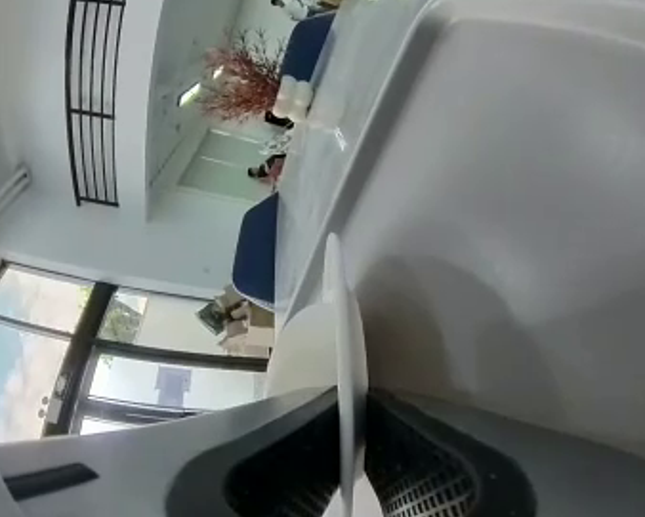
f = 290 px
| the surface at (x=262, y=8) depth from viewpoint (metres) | 4.47 |
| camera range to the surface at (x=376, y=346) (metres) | 0.16 |
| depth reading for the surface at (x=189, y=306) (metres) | 4.01 |
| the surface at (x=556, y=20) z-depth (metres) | 0.06 |
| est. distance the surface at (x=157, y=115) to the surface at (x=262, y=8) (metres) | 3.06 |
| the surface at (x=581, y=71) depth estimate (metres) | 0.06 |
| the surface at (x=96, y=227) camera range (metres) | 3.98 |
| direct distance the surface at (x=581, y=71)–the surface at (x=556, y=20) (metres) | 0.03 |
